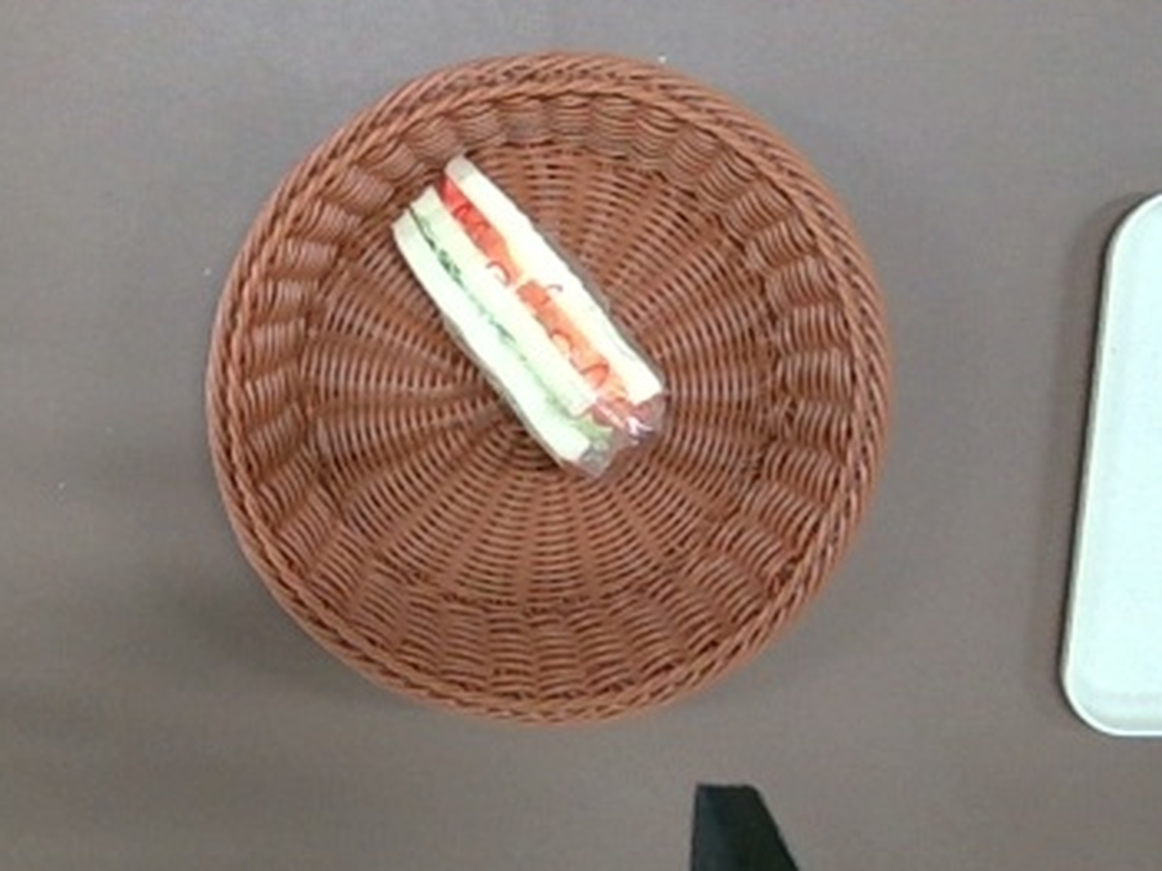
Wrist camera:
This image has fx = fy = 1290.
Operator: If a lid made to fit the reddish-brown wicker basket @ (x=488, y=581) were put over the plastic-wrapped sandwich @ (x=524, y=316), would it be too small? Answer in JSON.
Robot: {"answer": "no"}
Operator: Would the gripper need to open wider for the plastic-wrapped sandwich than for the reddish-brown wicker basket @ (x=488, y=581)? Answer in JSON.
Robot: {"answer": "no"}
